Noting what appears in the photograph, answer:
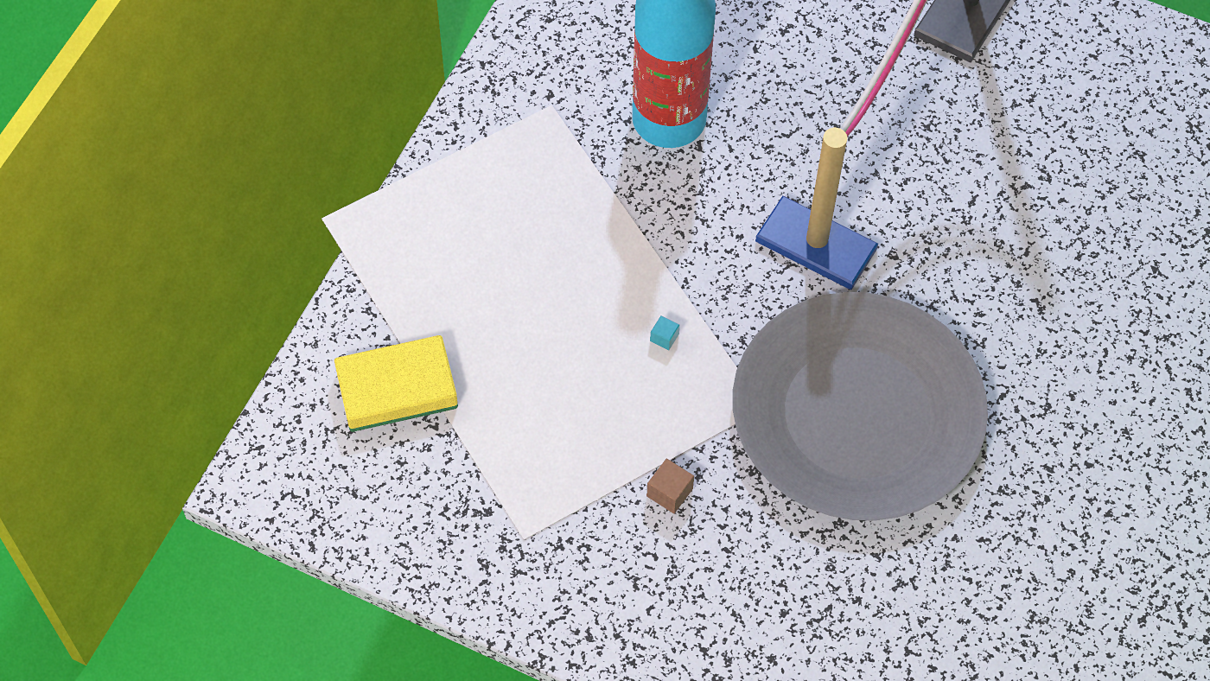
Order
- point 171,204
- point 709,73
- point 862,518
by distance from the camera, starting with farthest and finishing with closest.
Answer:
point 171,204, point 709,73, point 862,518

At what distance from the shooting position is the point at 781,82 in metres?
2.283

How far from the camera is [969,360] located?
82.87 inches

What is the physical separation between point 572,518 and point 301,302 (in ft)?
3.258

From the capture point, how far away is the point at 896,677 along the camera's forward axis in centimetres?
198.2

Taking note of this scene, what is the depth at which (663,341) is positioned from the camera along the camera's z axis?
6.964 feet

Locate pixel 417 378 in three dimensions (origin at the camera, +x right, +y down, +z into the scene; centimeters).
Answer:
(-17.6, 3.5, 208.6)

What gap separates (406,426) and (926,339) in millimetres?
501

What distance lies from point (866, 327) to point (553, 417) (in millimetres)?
313

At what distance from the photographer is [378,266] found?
7.135ft

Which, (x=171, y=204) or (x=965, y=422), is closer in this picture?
(x=965, y=422)

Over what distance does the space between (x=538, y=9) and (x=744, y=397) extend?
50.5 cm

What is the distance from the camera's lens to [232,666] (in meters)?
2.738

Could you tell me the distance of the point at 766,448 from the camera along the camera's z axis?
6.784ft

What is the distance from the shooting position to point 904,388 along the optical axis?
83.11 inches

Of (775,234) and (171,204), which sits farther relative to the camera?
(171,204)

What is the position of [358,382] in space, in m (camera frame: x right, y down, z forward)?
(-0.231, 0.039, 2.084)
